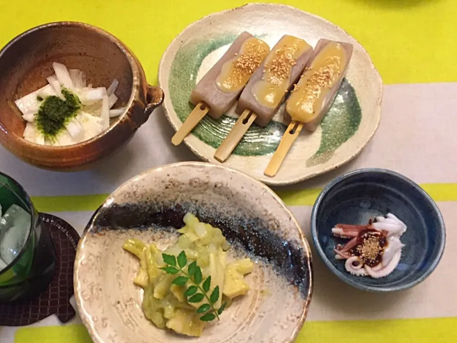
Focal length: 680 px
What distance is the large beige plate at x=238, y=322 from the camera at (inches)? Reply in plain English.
The large beige plate at x=238, y=322 sits 17.9 inches from the camera.
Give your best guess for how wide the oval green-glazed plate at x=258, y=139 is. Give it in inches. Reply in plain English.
For the oval green-glazed plate at x=258, y=139, the width is 6.8 inches.
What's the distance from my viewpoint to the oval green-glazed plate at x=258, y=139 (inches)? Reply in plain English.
The oval green-glazed plate at x=258, y=139 is at a depth of 20.5 inches.
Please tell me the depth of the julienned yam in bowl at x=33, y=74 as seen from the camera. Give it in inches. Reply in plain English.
In this image, the depth of the julienned yam in bowl at x=33, y=74 is roughly 19.7 inches.
